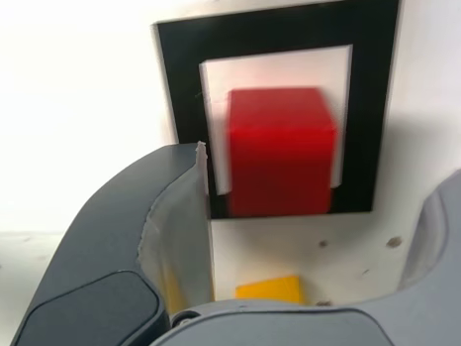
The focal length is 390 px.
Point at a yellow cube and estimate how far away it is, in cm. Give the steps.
Location: (268, 288)
Opposite edges: (243, 285), (304, 290)
Size in pixels = √((304 − 243)² + (290 − 285)²) = 61 px
Physical size ≈ 3.7 cm
Distance from the camera = focal length × physical size / size in pixels = 390 × 3.7 / 61 = 23.7 cm
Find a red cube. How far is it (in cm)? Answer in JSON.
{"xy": [278, 149], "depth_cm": 14.0}
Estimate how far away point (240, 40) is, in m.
0.160
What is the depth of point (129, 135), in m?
0.190
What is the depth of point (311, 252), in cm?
22.4
